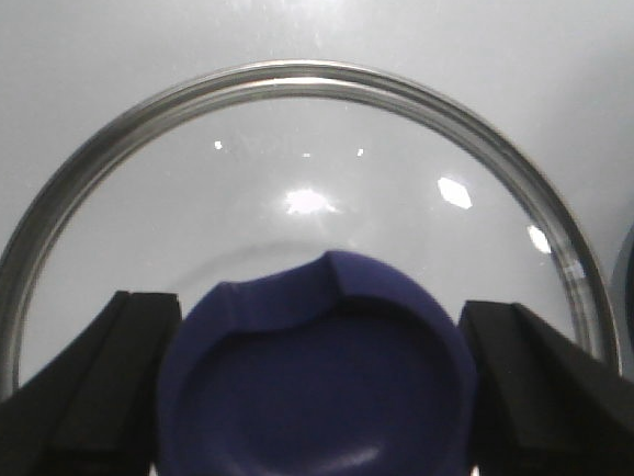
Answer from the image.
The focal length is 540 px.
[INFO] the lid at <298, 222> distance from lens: 23.8 cm.
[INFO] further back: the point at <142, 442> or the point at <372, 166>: The point at <372, 166>.
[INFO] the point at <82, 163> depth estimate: 15.0 cm.
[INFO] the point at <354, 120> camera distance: 23.7 cm.
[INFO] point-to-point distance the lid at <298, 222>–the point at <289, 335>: 15.0 cm.
